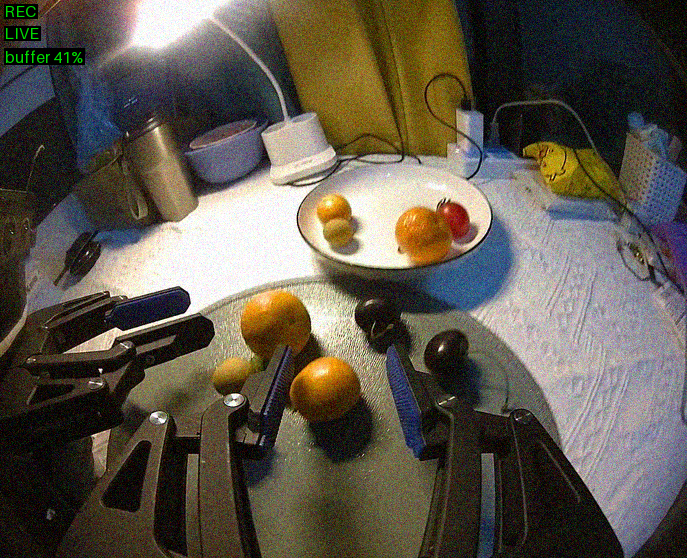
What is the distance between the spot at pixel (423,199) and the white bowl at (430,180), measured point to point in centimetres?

Roughly 2.7 cm

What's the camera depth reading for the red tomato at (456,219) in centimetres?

Roughly 20.1 cm

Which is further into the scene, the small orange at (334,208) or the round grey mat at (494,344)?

The small orange

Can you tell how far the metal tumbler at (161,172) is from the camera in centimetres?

Roughly 27.8 cm

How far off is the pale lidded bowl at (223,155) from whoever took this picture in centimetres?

Roughly 33.7 cm

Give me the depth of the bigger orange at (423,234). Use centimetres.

Roughly 17.7 cm

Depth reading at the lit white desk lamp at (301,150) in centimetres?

Roughly 36.4 cm

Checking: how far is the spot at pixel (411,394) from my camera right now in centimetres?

Roughly 8.2 cm

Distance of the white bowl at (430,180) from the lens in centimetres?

Roughly 26.8 cm

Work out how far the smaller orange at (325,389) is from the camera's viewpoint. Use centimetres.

Roughly 12.0 cm

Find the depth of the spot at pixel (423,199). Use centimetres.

Roughly 26.4 cm

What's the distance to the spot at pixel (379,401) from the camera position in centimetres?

Roughly 13.8 cm

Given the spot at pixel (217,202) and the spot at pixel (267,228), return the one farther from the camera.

The spot at pixel (217,202)

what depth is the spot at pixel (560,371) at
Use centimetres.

Roughly 12.2 cm

